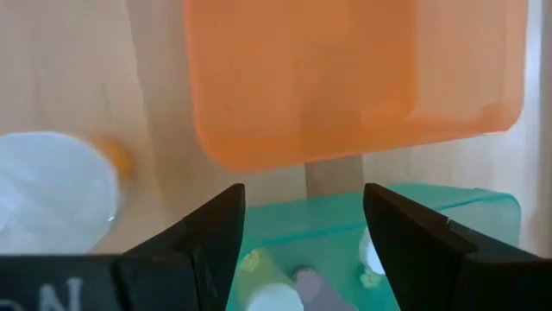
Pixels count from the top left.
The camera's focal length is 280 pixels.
### Which way is the orange bin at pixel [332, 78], left or right of the gripper jaws?
A. right
B. left
A

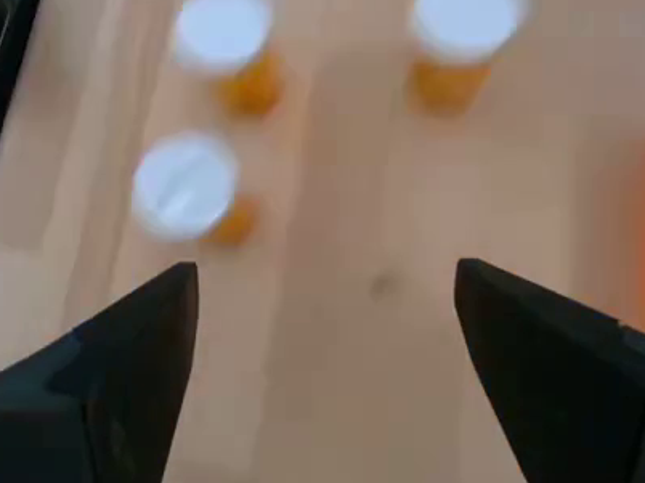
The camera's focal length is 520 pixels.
### Which way is the white cap at pixel [186, 172], left or right of the gripper jaws?
A. left
B. right
A

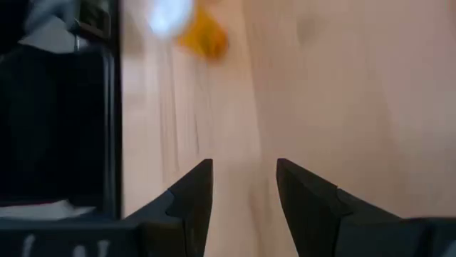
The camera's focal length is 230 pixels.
### Which way is the bottle, left or right of the gripper jaws?
A. left
B. right
A

